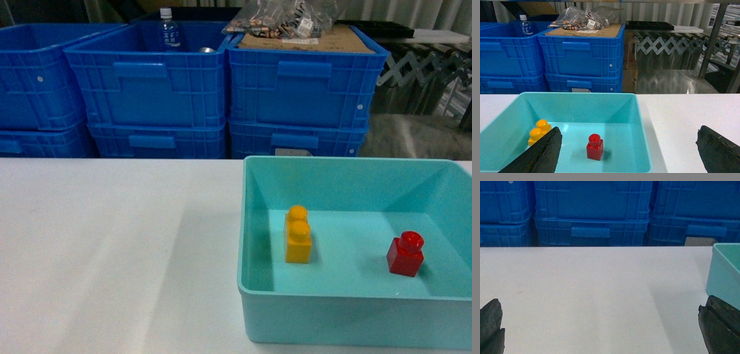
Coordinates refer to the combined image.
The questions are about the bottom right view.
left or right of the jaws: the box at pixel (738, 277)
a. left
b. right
b.
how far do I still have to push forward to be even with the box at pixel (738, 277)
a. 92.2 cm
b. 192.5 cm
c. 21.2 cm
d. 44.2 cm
c.
